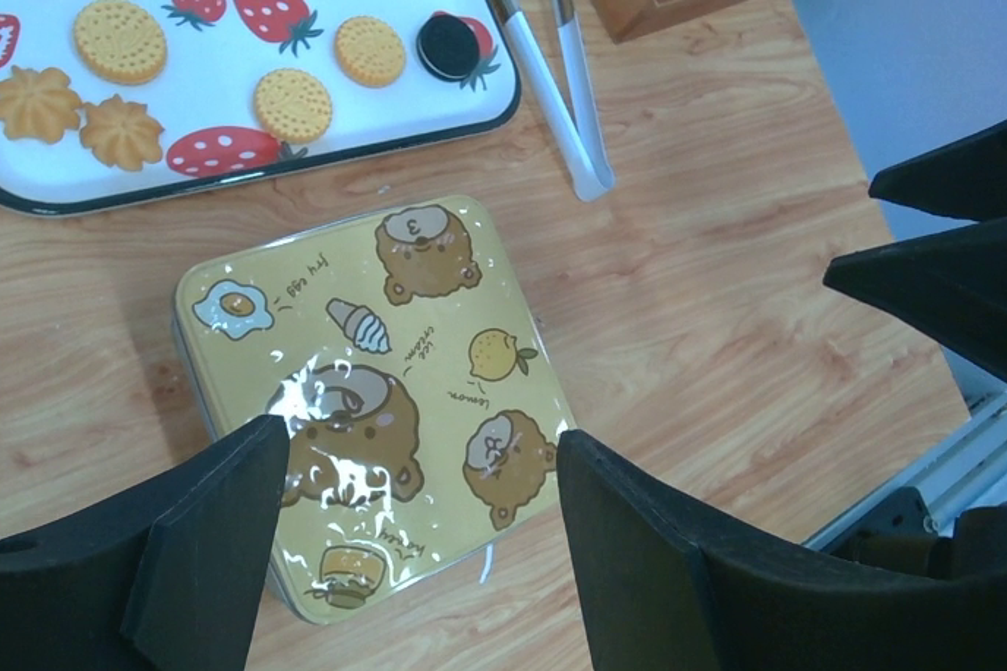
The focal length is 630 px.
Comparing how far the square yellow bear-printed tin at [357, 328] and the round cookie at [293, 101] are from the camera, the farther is the round cookie.
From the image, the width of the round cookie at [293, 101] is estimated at 4.7 cm.
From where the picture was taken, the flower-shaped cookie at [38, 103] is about 33.6 cm away.
